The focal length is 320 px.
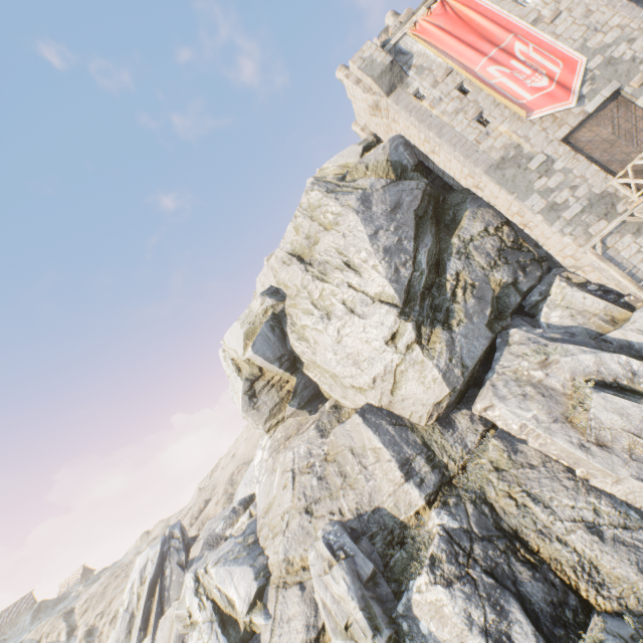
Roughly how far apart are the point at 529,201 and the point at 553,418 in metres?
9.19

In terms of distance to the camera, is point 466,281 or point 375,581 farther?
point 466,281

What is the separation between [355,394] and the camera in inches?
671

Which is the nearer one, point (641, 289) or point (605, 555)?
point (605, 555)

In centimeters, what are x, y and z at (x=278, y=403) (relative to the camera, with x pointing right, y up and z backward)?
(-286, -548, -2150)

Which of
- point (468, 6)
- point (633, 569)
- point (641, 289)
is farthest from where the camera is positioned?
point (468, 6)

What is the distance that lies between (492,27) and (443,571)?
22991mm

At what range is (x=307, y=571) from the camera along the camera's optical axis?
525 inches

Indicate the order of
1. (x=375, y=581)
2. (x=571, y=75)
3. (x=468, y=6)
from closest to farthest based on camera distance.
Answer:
(x=375, y=581), (x=571, y=75), (x=468, y=6)

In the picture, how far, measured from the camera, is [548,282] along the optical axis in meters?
15.3

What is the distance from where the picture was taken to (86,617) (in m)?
31.4

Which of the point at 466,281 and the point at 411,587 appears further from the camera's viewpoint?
the point at 466,281

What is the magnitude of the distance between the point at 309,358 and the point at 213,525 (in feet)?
40.2

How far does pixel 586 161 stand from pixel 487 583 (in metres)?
16.5

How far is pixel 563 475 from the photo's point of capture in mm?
11055

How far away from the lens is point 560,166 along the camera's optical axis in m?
14.0

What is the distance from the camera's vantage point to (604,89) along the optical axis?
45.1ft

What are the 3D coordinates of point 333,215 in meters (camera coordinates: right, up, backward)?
(0.64, 5.83, -17.69)

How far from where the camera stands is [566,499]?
34.7ft

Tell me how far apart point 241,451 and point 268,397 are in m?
35.4

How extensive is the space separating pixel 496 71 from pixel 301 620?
24714 mm

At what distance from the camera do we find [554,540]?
10.1 meters

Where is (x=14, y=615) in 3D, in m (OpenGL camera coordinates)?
(-71.54, -68.50, -74.94)
